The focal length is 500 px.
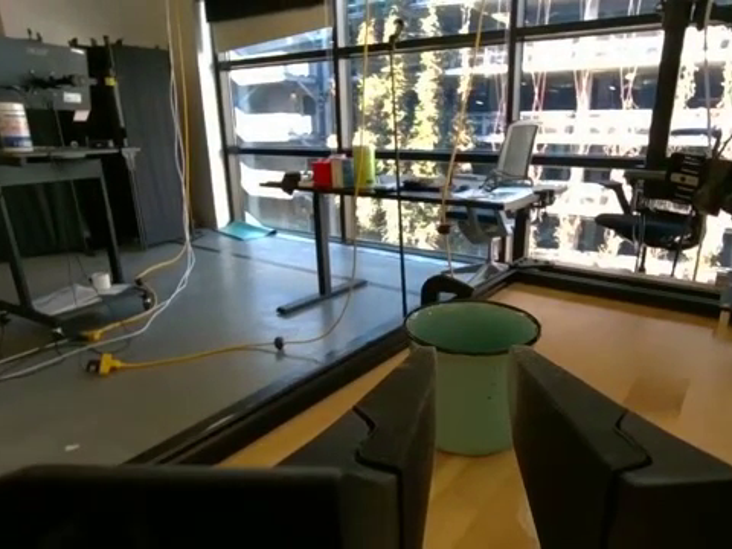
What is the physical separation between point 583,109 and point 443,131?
98.3 centimetres

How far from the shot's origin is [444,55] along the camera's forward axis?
339.1 cm

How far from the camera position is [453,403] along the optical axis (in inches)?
14.54

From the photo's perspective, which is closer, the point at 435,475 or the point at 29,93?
the point at 435,475

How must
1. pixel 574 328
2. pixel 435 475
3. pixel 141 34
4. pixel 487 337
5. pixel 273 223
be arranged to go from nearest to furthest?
1. pixel 435 475
2. pixel 487 337
3. pixel 574 328
4. pixel 141 34
5. pixel 273 223

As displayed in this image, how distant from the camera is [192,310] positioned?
126.25 inches

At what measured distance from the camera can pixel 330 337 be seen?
2.737 metres

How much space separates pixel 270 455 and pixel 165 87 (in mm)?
4614

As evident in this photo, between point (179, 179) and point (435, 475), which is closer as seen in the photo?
point (435, 475)

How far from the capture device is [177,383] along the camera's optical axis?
232.9 cm

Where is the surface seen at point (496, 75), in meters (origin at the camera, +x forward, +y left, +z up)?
(3.192, -0.865, 1.315)

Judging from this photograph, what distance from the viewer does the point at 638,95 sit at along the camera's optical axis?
2694 millimetres

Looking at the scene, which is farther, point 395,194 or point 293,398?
point 395,194

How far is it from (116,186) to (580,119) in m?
3.530

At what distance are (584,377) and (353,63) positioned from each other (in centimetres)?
383.5

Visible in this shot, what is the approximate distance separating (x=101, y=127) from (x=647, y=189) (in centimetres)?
328.8

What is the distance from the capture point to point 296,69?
425.7cm

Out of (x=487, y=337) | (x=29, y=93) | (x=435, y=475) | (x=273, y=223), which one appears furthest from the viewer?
(x=273, y=223)

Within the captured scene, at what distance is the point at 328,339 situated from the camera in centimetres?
271.5

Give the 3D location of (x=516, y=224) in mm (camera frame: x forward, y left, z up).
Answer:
(2491, -780, 256)

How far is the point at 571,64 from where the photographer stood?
113.68 inches

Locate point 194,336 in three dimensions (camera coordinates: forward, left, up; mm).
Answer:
(2813, 929, -340)

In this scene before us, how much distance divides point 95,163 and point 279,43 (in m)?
2.040
